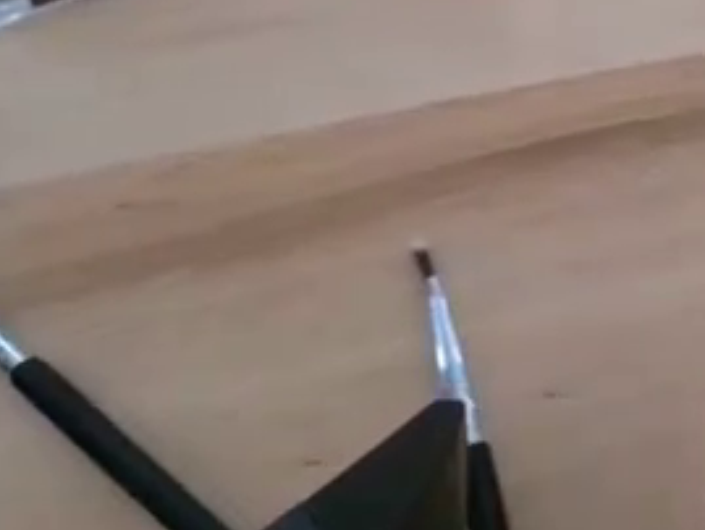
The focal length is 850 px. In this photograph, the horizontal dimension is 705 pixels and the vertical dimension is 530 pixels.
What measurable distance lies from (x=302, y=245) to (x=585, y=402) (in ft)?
0.185

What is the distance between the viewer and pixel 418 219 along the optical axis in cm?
15.2

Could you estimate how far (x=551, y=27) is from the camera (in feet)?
0.545

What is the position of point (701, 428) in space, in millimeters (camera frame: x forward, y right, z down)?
(128, 56, 26)

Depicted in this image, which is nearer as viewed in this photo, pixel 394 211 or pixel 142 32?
pixel 394 211

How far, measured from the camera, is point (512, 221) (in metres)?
0.149

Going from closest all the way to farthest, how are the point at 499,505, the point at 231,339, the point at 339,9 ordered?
1. the point at 499,505
2. the point at 231,339
3. the point at 339,9

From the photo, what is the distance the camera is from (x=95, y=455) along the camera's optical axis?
0.143 meters

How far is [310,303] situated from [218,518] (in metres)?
0.037

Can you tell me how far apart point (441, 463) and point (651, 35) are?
11.2 centimetres

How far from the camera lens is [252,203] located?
159mm

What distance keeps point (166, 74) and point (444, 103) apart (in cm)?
5.4

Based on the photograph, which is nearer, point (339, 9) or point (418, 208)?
point (418, 208)

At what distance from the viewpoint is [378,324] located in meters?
0.145

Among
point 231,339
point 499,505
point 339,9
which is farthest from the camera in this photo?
point 339,9

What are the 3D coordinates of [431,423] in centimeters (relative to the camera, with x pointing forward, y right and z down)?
(9.6, 0.9, 1.8)

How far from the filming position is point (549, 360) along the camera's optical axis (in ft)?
0.450

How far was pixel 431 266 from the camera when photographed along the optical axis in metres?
0.148

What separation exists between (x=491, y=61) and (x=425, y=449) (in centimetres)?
9.9

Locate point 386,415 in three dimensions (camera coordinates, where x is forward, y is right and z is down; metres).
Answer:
(0.138, 0.006, 0.024)

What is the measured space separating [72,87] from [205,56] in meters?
0.026

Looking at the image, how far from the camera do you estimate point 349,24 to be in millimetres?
173

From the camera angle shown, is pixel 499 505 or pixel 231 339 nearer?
pixel 499 505
